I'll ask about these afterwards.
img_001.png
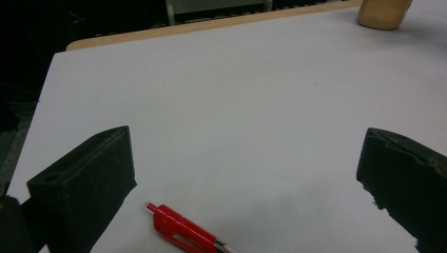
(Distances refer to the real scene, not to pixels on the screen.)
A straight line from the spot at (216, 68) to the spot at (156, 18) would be 62.8 inches long.
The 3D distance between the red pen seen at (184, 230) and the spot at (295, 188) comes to 3.4 inches.
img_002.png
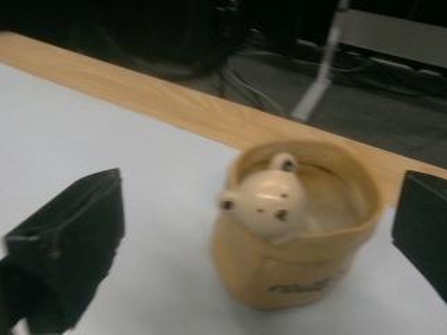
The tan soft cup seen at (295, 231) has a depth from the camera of 4.9 inches.
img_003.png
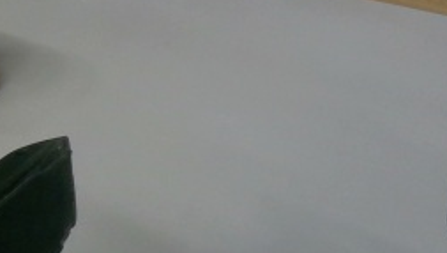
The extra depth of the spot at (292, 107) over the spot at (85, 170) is 1.7 inches.
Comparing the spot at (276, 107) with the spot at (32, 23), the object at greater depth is the spot at (32, 23).
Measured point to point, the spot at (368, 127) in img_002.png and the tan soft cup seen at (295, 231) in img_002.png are 56.8 inches apart.
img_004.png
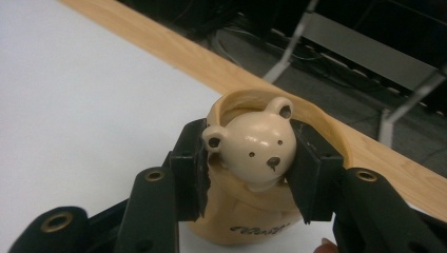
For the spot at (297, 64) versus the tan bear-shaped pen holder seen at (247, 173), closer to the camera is the tan bear-shaped pen holder seen at (247, 173).
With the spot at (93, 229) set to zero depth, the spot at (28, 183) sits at 3.2 inches.
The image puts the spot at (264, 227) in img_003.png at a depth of 7.0 inches.
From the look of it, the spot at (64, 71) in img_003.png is 10.1 inches from the camera.
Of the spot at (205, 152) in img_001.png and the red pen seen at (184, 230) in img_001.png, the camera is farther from the spot at (205, 152) in img_001.png.
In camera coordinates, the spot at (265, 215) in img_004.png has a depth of 3.6 inches.
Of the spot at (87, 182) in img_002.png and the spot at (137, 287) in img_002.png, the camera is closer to the spot at (87, 182) in img_002.png.
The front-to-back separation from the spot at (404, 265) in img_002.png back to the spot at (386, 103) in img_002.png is 52.6 inches.
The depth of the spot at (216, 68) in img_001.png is 11.7 inches.
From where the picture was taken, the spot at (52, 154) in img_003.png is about 3.0 inches away.
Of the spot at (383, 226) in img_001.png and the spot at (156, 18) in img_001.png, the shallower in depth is the spot at (383, 226) in img_001.png.
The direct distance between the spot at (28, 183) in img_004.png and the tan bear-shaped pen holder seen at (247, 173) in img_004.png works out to 5.9 inches.
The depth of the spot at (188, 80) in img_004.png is 9.8 inches.
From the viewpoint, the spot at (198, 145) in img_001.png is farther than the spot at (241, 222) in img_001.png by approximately 2.0 inches.
